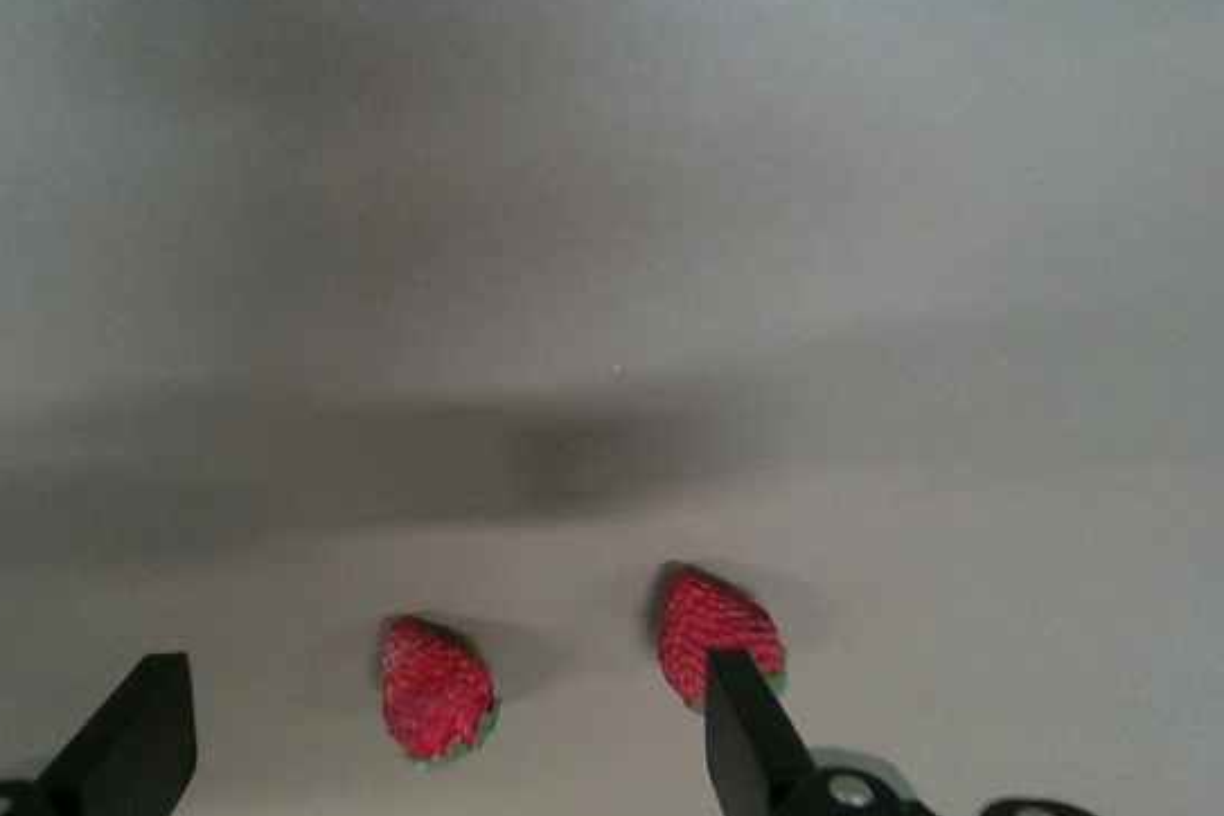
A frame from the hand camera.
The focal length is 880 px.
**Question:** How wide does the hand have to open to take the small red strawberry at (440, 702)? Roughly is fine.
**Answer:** 28 millimetres

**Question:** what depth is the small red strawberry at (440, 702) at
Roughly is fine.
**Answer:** 222 millimetres

